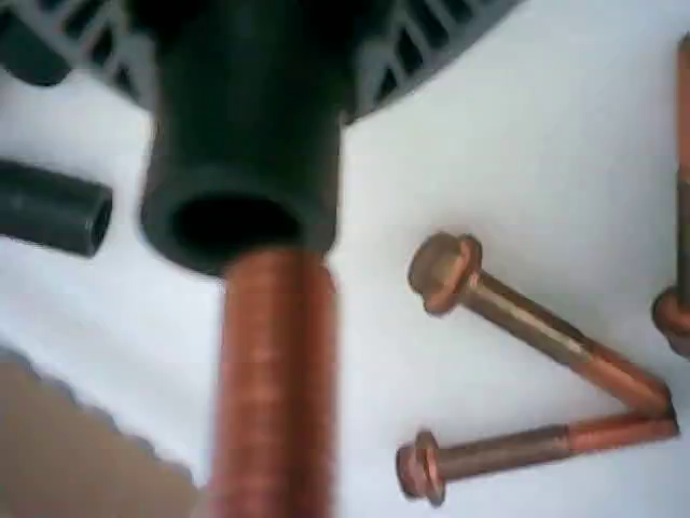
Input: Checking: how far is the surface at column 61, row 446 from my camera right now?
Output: 18.2 cm.
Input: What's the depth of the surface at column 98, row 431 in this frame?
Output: 18.7 cm.
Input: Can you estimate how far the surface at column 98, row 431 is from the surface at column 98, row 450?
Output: 0.7 cm.
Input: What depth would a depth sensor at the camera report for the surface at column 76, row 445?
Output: 18.3 cm.
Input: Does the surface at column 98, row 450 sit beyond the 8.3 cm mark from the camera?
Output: Yes.
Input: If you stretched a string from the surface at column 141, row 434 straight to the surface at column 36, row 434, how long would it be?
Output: 3.8 cm.
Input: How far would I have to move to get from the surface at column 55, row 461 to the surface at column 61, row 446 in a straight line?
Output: 0.6 cm.
